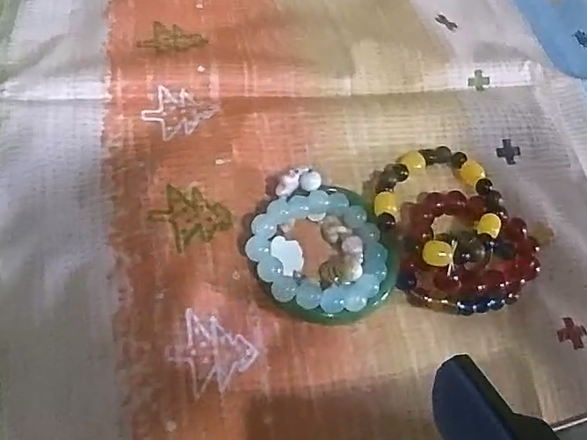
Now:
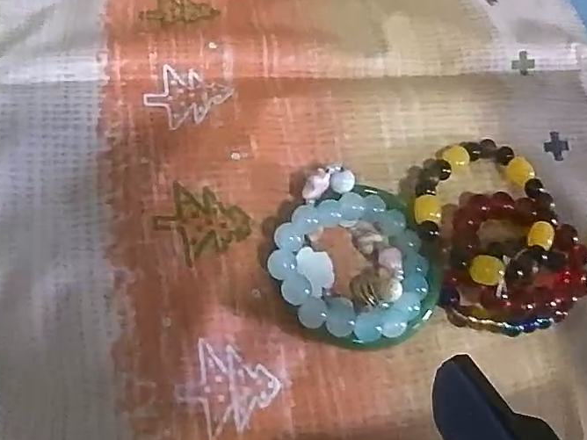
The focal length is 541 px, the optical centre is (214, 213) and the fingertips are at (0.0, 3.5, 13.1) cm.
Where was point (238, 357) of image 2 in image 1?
[220, 326]
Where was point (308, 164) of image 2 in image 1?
[283, 168]
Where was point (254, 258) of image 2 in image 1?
[234, 246]
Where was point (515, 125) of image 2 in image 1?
[471, 134]
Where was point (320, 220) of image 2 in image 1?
[291, 213]
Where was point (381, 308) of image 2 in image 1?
[344, 286]
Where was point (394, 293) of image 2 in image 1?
[355, 274]
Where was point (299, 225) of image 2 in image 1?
[272, 216]
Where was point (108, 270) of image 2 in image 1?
[110, 254]
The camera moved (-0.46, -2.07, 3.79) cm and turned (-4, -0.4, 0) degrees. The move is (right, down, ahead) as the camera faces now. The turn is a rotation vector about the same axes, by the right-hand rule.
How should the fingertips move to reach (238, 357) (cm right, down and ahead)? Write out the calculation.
In image 1: (220, 326)
Lens distortion: small
Without the rotation = (220, 326) rotated by (4, 0.4, 0) degrees = (224, 287)
Parallax in y = 287 - 357 = -70 px
Pixels from centre = 287 - 213 = 74 px
Depth = (focal length * move down - pixels from centre * move ahead) / parallax = (541 * (-2.07) - 74 * 3.79) / (-70) = (-1119.87 - 280.46) / (-70) = -1400.33 / (-70) = 20.0 cm
Right of the camera ~ 0.9 cm
Down from the camera ~ 5.5 cm
From the fingertips = (right, down, depth) - fingertips = (0.9, 5.5, 20.0) - (0.0, 3.5, 13.1) = (0.9, 2.0, 6.9) cm
Would the fingertips close on that exact spot? no
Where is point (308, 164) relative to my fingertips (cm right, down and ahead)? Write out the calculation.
In image 1: (283, 168)
Lens distortion: small
Without the rotation = (283, 168) rotated by (4, 0.4, 0) degrees = (287, 130)
Parallax in y = 130 - 164 = -34 px
Pixels from centre = 130 - 213 = -83 px
Depth = (focal length * move down - pixels from centre * move ahead) / parallax = (541 * (-2.07) - (-83) * 3.79) / (-34) = (-1119.87 - (-314.57)) / (-34) = -805.3 / (-34) = 23.7 cm
Right of the camera = (x - centre x) * depth / focal length = (308 - 214) * 23.7 / 541 = 4.1 cm
Down from the camera = (y - centre y) * depth / focal length = (164 - 213) * 23.7 / 541 = -2.1 cm
From the fingertips = (right, down, depth) - fingertips = (4.1, -2.1, 23.7) - (0.0, 3.5, 13.1) = (4.1, -5.6, 10.6) cm
Would the fingertips close on that exact spot? no
